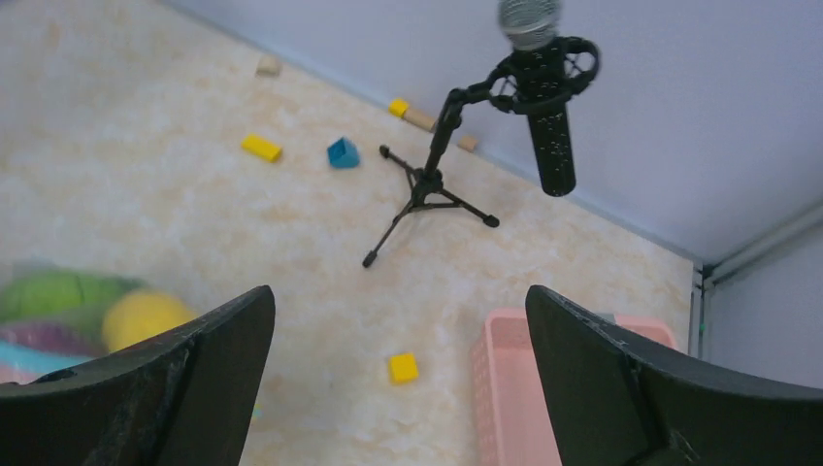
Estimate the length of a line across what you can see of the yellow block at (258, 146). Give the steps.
Actual span ≈ 5.5 cm
Edges: (244, 139), (279, 157)
Span in the image = √((279 - 244)² + (157 - 139)²) = 39 px
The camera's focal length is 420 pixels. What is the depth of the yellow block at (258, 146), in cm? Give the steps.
Depth = focal length × actual span / span in the image = 420 × 5.5 / 39 = 59.2 cm
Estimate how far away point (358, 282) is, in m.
0.498
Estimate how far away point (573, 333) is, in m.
0.108
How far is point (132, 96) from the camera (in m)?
0.581
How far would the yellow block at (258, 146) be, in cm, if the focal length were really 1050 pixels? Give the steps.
Depth = focal length × actual span / span in the image = 1050 × 5.5 / 39 = 148.1 cm
